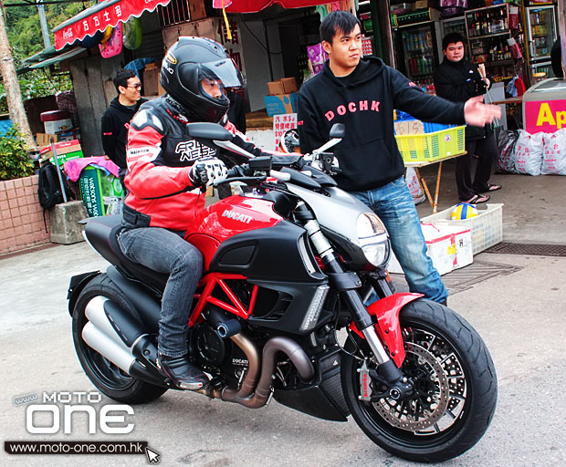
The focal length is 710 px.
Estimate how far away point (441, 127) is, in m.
7.473
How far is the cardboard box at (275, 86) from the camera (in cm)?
1007.0
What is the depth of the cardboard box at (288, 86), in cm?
1012.5
